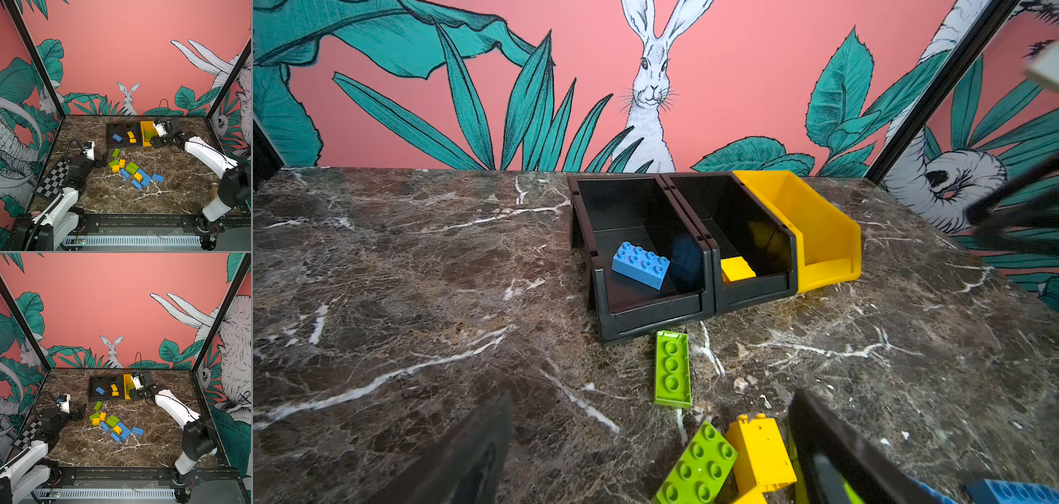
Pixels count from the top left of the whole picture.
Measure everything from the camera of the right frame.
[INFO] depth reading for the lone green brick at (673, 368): 27 cm
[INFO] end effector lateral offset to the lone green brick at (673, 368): right: 3 cm
